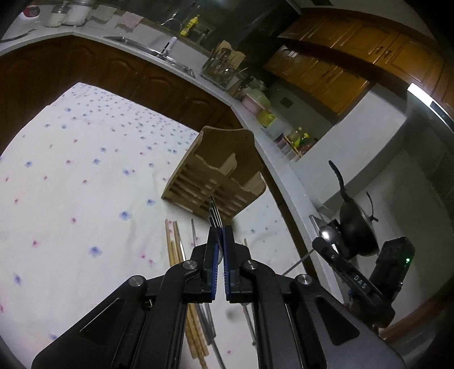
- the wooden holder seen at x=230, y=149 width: 148 mm.
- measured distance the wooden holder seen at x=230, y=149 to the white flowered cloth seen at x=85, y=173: 265 mm.
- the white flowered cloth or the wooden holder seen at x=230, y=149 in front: The white flowered cloth.
